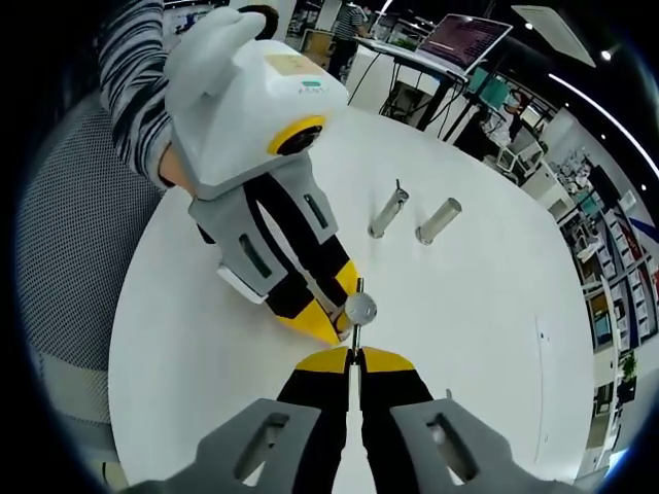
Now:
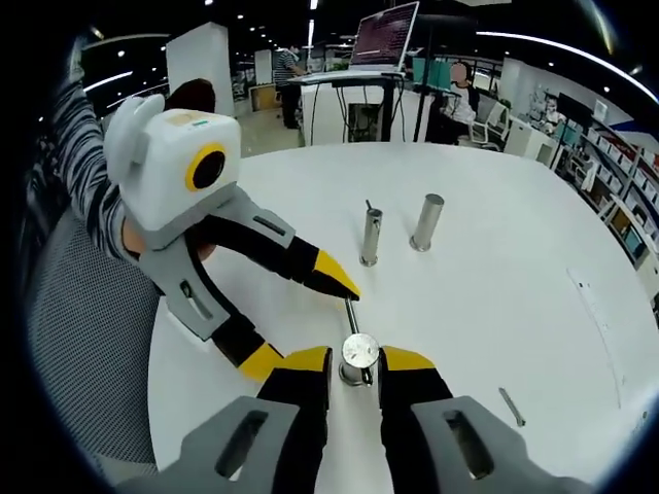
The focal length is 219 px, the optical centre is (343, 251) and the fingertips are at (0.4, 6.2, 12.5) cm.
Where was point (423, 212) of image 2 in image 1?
[439, 211]
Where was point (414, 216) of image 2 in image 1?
[427, 210]
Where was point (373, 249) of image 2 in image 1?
[384, 224]
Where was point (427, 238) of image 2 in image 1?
[432, 234]
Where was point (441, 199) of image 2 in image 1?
[459, 206]
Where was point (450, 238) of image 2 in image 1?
[452, 243]
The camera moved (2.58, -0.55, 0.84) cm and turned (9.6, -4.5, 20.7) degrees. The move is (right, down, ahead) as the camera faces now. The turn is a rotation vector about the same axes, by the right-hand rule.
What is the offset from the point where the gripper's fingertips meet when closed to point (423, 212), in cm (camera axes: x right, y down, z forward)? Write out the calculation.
Match in image 1: (439, 211)
Lens distortion: too large to triangulate
Estimated depth ≈ 20.6 cm
Right of the camera ≈ 8.0 cm
Down from the camera ≈ -3.9 cm
From the fingertips = (right, down, depth) − fingertips = (8.0, -3.9, 20.6) − (0.4, 6.2, 12.5) = (7.6, -10.1, 8.1) cm
Is that point where the fingertips would close? no
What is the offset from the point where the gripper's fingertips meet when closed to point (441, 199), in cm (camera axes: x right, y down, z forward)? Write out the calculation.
Match in image 1: (459, 206)
Lens distortion: too large to triangulate
Estimated depth ≈ 19.4 cm
Right of the camera ≈ 9.6 cm
Down from the camera ≈ -5.1 cm
From the fingertips = (right, down, depth) − fingertips = (9.6, -5.1, 19.4) − (0.4, 6.2, 12.5) = (9.2, -11.3, 6.9) cm
Is that point where the fingertips would close? no
